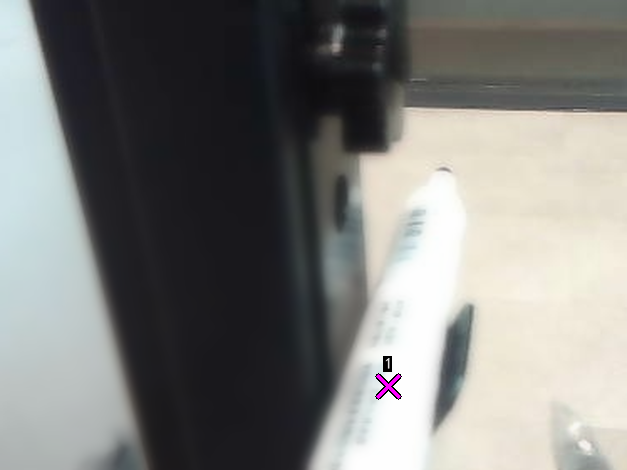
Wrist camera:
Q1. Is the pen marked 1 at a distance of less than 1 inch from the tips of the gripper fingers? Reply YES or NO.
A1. YES

